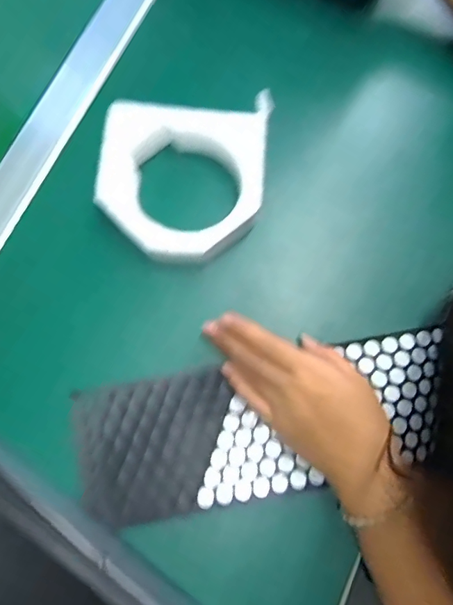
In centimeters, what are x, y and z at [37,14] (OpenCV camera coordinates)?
(-51.9, -79.1, 125.6)

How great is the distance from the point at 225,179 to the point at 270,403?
0.192 metres

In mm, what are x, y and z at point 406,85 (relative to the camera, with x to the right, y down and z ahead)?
(177, -214, 443)

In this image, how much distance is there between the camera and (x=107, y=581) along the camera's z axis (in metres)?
0.278

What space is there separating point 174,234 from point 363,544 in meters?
0.257

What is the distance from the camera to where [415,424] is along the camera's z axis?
34.0 cm

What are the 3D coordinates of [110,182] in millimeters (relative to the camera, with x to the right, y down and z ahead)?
(-88, -91, 348)

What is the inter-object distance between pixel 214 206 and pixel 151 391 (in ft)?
0.549

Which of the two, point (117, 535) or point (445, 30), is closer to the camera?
point (117, 535)

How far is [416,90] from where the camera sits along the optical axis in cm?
44.0

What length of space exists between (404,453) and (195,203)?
261 millimetres

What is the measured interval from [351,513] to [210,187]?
0.272 m

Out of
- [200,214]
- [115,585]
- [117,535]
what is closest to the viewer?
[115,585]

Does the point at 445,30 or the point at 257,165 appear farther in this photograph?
the point at 445,30

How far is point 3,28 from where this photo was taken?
1253mm

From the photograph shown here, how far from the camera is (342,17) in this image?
432mm

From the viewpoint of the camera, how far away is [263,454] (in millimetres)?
338

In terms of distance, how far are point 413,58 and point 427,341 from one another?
0.273 m

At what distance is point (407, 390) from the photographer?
0.342 metres

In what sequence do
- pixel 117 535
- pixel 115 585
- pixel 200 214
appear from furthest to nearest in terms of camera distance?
pixel 200 214
pixel 117 535
pixel 115 585

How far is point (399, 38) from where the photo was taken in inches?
16.59

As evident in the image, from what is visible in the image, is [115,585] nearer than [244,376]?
Yes

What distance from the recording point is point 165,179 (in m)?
0.387
